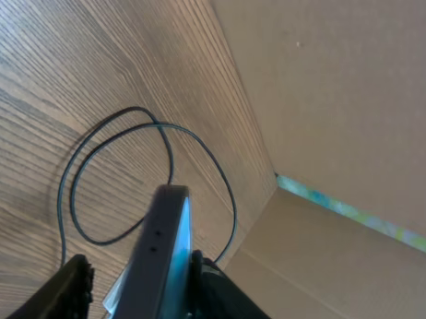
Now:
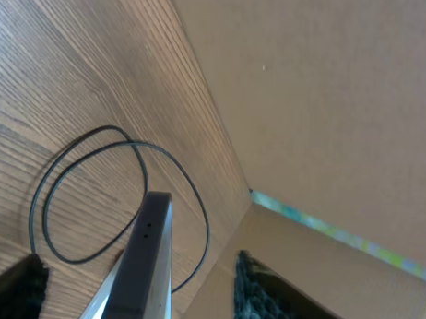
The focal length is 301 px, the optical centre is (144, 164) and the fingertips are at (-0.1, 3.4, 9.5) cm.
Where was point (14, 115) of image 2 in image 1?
[42, 96]
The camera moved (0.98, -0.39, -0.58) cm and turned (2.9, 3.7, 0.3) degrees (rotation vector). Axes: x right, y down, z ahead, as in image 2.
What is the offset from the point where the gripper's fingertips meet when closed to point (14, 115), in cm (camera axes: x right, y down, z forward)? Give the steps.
In image 1: (42, 96)
Lens distortion: small
Without the rotation = (42, 96) rotated by (-2.9, -3.7, -0.3) degrees = (21, 111)
Parallax in x = 21 - 14 = 7 px, too small to triangulate
Depth ~ 31.2 cm
Right of the camera = (x - centre x) * depth / focal length = (14 - 144) * 31.2 / 301 = -13.5 cm
Down from the camera = (y - centre y) * depth / focal length = (115 - 164) * 31.2 / 301 = -5.1 cm
From the fingertips = (right, down, depth) - fingertips = (-13.5, -5.1, 31.2) - (-0.1, 3.4, 9.5) = (-13.4, -8.5, 21.7) cm
Between the fingers? no
